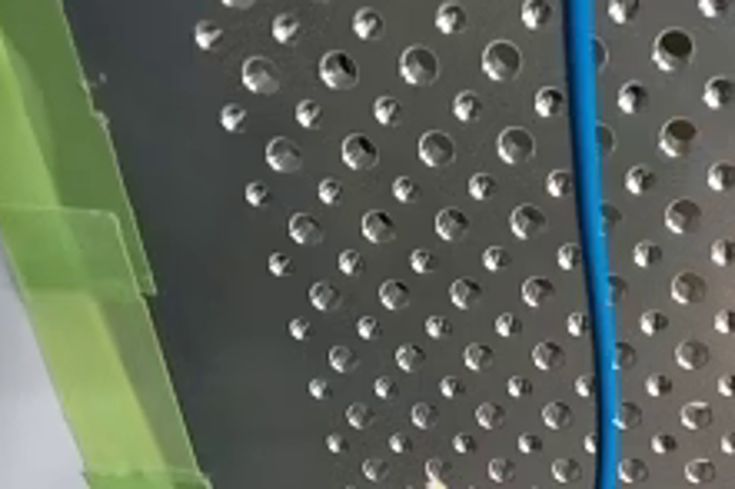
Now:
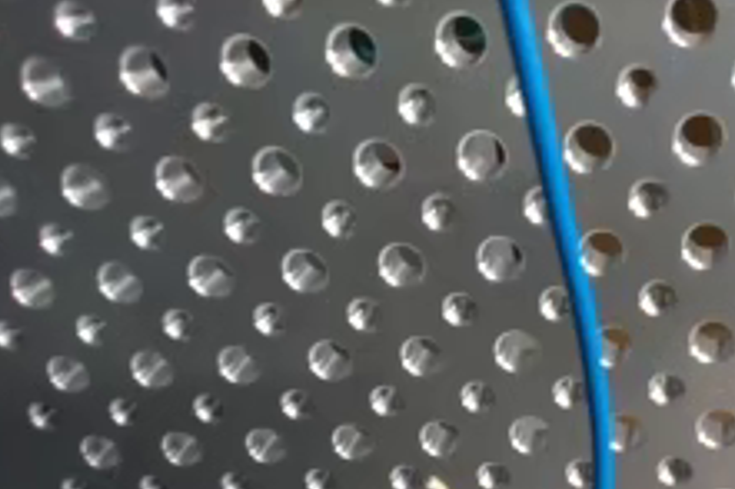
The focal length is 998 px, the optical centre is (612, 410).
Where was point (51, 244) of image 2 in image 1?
[305, 118]
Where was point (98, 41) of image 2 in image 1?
out of view
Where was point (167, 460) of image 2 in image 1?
[382, 305]
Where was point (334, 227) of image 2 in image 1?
[544, 108]
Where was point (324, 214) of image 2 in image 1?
[537, 97]
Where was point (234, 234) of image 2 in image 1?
[461, 112]
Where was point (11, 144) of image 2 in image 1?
[281, 32]
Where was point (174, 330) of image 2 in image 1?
[400, 194]
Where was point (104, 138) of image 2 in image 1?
[361, 29]
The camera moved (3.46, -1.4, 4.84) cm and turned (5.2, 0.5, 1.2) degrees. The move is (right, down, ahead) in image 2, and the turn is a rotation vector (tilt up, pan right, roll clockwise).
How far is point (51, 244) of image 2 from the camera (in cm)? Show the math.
Same point in image 1: (305, 118)
Lens distortion: small
With the camera's turn undone = (305, 118) rotated by (-5.2, -0.5, -1.2) degrees = (297, 220)
Shift in x = 297 - 51 = 246 px
Pixels from centre = 297 - 612 = -315 px
Depth = (focal length * move right - pixels from centre * move ahead) / shift = (998 * 3.46 - (-315) * 4.84) / 246 = (3453.08 - (-1524.6)) / 246 = 4977.68 / 246 = 20.2 cm
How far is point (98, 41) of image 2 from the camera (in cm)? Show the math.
Same point in image 1: out of view, so can't triangulate
Depth by eye: about 18.2 cm
